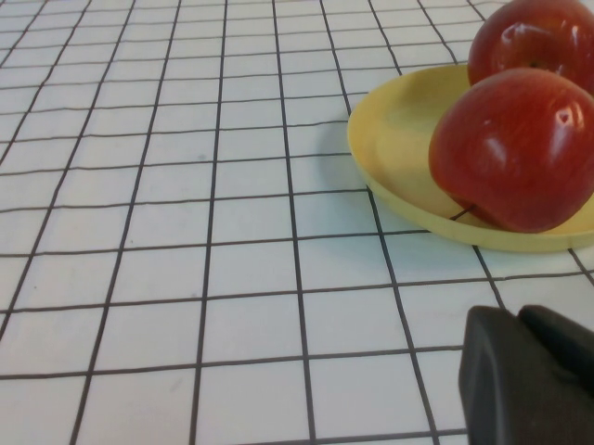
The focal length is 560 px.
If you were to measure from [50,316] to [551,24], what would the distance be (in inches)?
12.02

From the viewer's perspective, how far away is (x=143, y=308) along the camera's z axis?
0.271m

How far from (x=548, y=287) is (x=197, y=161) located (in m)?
0.216

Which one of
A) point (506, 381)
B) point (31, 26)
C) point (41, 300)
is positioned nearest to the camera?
point (506, 381)

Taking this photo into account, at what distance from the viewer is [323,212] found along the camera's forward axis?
1.040ft

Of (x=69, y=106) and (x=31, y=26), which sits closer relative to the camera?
(x=69, y=106)

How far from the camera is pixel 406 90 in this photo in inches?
15.06

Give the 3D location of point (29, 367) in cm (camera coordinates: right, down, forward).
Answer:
(-11.6, 6.1, 24.9)

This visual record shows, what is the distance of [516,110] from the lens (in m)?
0.248

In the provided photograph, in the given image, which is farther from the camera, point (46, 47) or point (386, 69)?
point (46, 47)

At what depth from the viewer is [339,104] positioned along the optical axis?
0.403 meters

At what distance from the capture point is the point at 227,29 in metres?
0.507

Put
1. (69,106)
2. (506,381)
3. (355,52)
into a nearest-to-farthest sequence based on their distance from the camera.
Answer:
(506,381) < (69,106) < (355,52)

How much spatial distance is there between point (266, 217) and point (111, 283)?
0.090 metres

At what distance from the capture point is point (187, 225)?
1.029ft

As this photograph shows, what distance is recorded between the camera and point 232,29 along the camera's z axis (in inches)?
19.93

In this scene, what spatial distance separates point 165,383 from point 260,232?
0.100 meters

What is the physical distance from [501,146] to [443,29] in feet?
0.913

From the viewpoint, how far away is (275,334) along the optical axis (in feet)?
0.841

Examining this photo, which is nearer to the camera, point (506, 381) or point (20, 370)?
point (506, 381)

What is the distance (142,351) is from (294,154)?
16.4 cm

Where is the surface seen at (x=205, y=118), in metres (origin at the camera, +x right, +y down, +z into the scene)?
(-0.062, -0.079, 0.398)

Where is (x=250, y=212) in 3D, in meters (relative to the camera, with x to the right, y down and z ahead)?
(-0.025, -0.010, 0.320)
